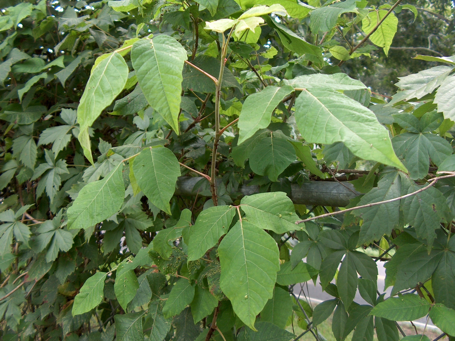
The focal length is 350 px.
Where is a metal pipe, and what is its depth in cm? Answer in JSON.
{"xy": [296, 194], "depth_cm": 64.6}
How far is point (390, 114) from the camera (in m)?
0.574
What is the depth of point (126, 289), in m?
0.552
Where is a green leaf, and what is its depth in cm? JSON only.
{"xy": [344, 125], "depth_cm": 40.0}
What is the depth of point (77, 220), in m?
0.483
